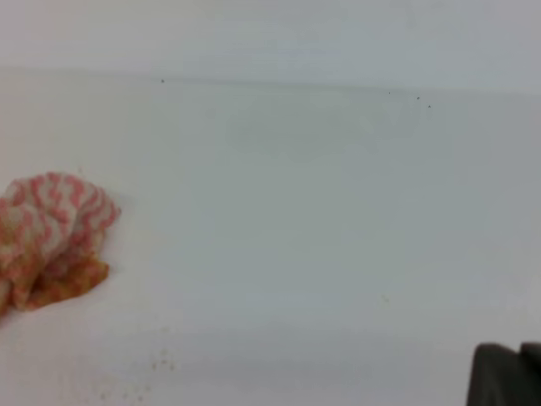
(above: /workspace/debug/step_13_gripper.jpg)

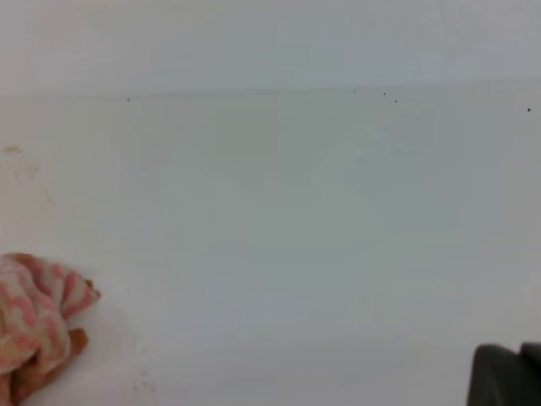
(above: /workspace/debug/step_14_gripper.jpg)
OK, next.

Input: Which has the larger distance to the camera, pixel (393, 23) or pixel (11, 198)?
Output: pixel (393, 23)
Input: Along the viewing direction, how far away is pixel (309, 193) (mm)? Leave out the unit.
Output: 462
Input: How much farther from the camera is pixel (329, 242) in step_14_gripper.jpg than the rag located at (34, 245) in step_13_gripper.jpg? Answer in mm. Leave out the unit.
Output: 89
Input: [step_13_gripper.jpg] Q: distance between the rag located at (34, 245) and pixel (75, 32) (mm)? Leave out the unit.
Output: 322
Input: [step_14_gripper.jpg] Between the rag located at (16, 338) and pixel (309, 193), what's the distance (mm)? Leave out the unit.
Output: 242
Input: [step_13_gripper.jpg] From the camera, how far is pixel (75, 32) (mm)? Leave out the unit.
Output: 582
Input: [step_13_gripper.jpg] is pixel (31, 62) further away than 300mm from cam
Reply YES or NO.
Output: YES.
